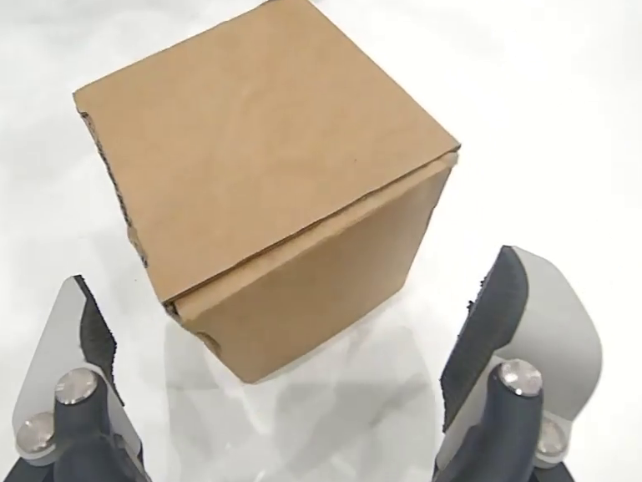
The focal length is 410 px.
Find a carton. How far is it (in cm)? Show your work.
Position in the image: (268, 185)
Edge pixels: (136, 250), (426, 112)
Span in the image = √((426 − 136)² + (250 − 112)²) = 321 px
Physical span ≈ 8.1 cm
Depth = focal length × physical span ÷ span in the image = 410 × 8.1 ÷ 321 = 10.3 cm
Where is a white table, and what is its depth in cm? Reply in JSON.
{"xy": [619, 45], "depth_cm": 22.9}
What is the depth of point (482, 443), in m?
0.067
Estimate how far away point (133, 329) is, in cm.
17.7
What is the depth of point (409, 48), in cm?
24.3
